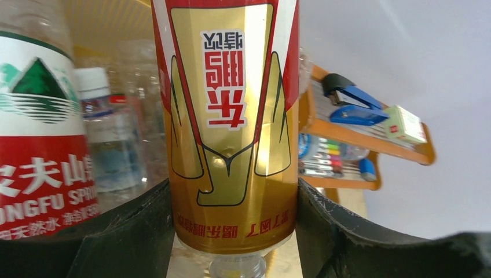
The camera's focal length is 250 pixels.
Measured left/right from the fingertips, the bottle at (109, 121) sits 3 in to the left.
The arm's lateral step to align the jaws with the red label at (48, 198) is 3 in to the left.
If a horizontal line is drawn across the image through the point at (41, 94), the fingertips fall below it.
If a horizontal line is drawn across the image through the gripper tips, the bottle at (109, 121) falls above it.
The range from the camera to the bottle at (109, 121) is 6 in.
